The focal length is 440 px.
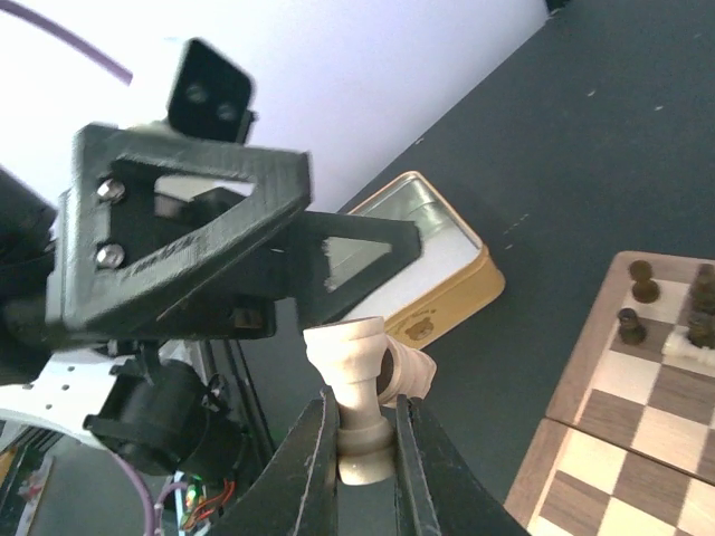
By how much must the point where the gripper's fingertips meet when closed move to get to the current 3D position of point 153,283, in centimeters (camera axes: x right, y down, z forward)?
(-6.0, -2.9, 2.8)

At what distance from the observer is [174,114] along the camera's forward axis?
0.18 metres

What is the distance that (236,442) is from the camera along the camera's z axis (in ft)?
1.42

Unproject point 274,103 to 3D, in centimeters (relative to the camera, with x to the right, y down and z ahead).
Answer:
(-11.4, -24.1, 63.3)

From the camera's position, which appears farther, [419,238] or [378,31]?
[378,31]

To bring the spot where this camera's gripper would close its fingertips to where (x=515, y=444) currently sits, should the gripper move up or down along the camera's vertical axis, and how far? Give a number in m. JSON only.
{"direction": "down", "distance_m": 0.094}

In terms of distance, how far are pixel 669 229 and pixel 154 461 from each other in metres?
0.46

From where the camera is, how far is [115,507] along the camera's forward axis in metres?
0.52

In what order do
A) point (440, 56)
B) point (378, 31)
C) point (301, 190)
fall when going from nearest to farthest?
point (301, 190) < point (378, 31) < point (440, 56)

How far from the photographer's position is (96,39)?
51.3cm

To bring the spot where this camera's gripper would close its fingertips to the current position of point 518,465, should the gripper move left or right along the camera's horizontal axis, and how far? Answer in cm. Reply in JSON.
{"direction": "right", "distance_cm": 11.4}

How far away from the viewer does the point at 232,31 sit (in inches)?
22.24

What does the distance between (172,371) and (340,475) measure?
34.3 centimetres

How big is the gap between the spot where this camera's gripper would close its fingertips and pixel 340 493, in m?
0.32

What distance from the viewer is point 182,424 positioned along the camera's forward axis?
37.2 cm

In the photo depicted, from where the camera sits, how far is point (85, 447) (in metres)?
0.65

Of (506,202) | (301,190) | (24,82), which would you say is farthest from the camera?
(24,82)

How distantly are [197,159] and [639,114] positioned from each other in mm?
475

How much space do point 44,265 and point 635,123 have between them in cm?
50.9

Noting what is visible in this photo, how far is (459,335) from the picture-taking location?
1.312 feet

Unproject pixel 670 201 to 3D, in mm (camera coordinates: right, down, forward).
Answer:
(266, -57, 361)

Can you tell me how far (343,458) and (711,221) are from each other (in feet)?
1.24

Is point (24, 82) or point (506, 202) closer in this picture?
point (506, 202)

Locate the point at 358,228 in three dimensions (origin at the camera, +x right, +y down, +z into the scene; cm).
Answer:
(0.2, -1.9, 20.3)

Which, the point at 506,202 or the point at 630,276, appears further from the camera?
the point at 506,202

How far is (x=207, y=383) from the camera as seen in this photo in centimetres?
56.1

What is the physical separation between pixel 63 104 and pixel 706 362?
67.5 centimetres
